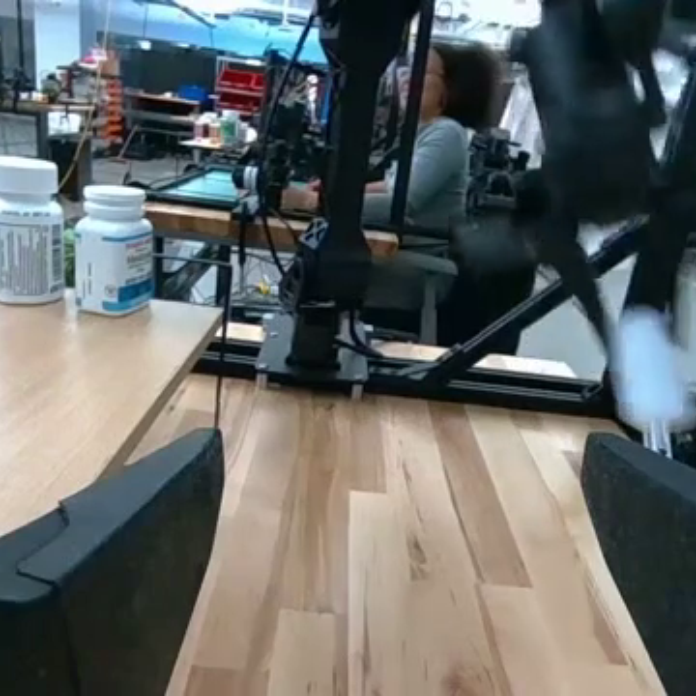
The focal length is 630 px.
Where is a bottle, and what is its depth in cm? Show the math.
Pixel: (22, 213)
Opposite edges: (22, 157), (22, 302)
Apparent size = 302 - 157 = 145 px
Physical size ≈ 9.4 cm
Depth = focal length × physical size / apparent size = 630 × 9.4 / 145 = 40.8 cm
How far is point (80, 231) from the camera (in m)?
0.41
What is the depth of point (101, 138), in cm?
475.2
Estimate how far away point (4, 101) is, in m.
4.80
